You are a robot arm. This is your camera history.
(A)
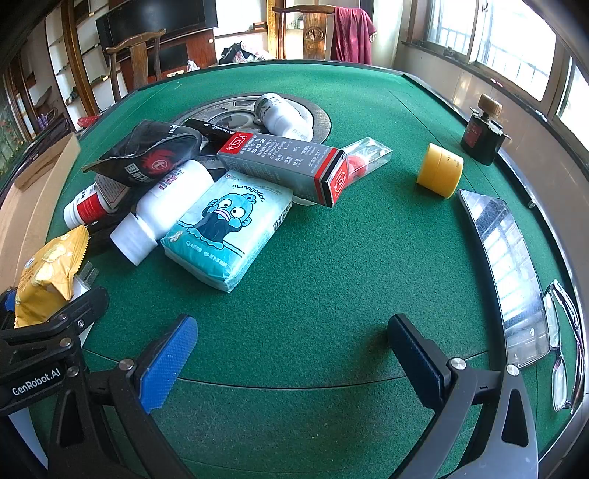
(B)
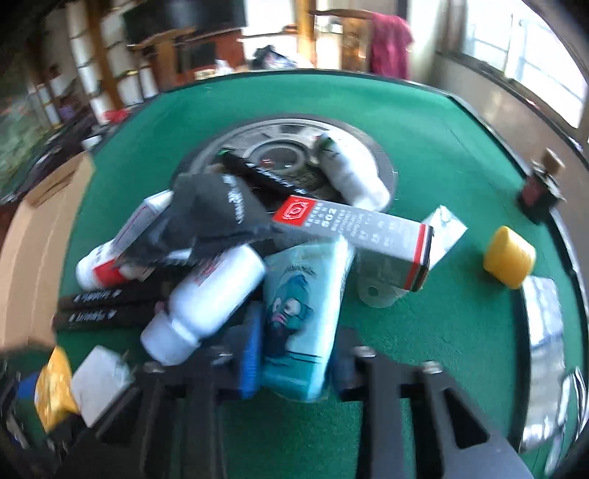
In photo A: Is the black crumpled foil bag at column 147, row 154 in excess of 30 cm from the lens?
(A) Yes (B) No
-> B
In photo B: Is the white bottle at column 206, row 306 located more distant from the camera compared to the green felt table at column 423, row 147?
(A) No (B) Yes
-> A
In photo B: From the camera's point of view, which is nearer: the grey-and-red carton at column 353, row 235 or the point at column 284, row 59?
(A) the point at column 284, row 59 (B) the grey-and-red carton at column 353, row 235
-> B
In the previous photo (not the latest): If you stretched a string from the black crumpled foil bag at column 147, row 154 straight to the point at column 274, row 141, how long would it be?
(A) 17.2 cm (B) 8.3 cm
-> B
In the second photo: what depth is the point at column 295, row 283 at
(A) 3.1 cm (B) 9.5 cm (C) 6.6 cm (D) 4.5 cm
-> B
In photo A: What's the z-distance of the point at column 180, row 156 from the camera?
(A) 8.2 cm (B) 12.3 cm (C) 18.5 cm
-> B
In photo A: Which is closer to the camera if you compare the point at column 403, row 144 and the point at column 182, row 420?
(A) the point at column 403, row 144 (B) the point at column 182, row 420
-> B
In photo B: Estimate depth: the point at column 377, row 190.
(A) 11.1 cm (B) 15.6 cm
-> B
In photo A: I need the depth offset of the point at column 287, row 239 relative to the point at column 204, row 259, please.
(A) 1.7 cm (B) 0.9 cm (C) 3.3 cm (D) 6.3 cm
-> C
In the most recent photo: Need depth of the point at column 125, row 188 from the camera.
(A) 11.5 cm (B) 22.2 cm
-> B
